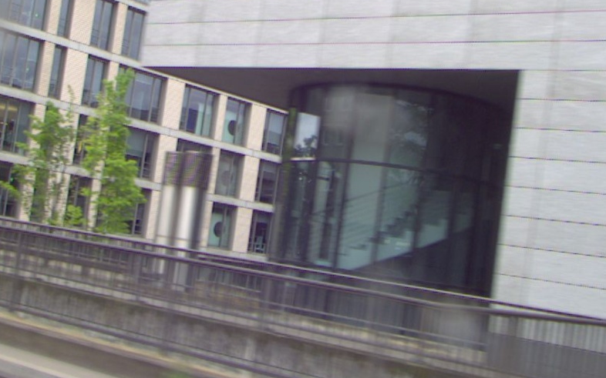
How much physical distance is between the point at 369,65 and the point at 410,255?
4623 mm

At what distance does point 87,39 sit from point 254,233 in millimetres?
18738

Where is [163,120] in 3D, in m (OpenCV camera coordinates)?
(-9.33, -4.40, 50.28)

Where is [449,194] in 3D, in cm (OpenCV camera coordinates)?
(337, 14, 1843)

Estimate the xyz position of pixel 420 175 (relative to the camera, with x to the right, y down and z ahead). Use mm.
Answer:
(2640, -289, 17932)

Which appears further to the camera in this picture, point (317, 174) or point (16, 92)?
point (16, 92)

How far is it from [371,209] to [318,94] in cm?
300

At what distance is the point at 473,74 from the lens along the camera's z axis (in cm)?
1494

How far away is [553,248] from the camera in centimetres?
1359

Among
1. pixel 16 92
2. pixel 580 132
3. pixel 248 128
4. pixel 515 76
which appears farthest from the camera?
pixel 248 128

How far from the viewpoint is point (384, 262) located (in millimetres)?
17581

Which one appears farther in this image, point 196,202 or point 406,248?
point 196,202

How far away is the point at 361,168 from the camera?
17991mm

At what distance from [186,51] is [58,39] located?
30507 mm

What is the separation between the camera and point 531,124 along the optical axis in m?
14.0

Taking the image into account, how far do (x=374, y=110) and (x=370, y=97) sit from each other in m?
0.31

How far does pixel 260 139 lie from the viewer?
185 feet

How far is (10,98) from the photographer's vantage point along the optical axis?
43037 mm

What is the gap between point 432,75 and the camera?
15431 mm

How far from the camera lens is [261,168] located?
57.1 metres

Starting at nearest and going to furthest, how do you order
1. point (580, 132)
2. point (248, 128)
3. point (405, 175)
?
1. point (580, 132)
2. point (405, 175)
3. point (248, 128)

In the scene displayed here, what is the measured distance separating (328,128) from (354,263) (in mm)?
4279
